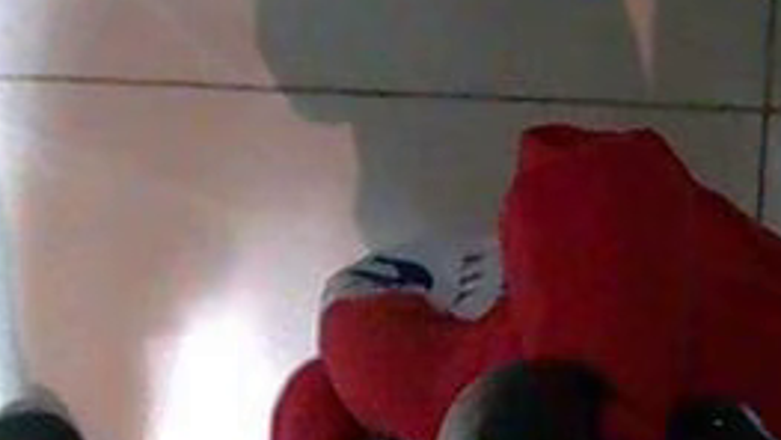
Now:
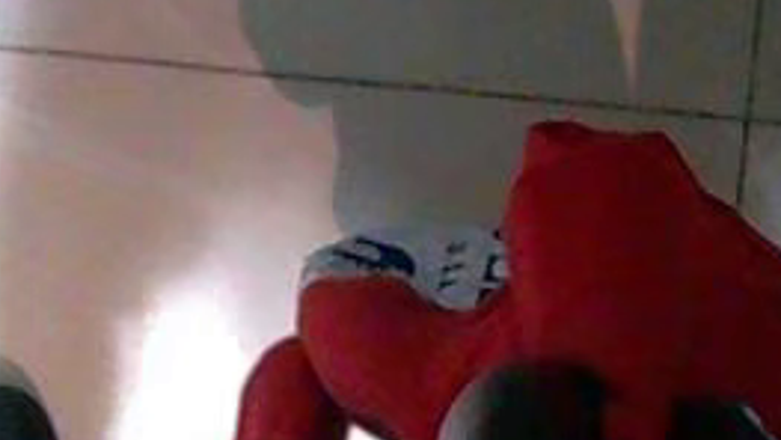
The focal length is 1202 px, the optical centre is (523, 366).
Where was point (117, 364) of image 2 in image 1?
[149, 385]
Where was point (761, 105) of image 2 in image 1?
[780, 95]
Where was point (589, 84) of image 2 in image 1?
[605, 83]
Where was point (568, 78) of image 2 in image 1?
[584, 78]
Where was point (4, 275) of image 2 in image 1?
[34, 302]
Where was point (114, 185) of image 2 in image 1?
[138, 208]
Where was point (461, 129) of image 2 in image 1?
[479, 134]
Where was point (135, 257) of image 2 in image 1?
[161, 278]
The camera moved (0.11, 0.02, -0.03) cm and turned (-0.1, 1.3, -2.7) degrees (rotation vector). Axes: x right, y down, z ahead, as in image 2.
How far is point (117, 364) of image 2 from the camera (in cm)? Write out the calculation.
Match in image 1: (149, 385)
Lens distortion: small
Without the rotation = (149, 385) rotated by (0.1, -1.3, 2.7) degrees = (118, 365)
Parallax in x = 118 - 117 = 1 px, too small to triangulate
Depth by eye ≈ 64.1 cm
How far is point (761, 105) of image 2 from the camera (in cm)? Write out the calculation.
Match in image 1: (780, 95)
Lens distortion: small
Without the rotation = (780, 95) rotated by (0.1, -1.3, 2.7) degrees = (764, 106)
Parallax in x = 764 - 761 = 3 px, too small to triangulate
Depth by eye ≈ 62.8 cm
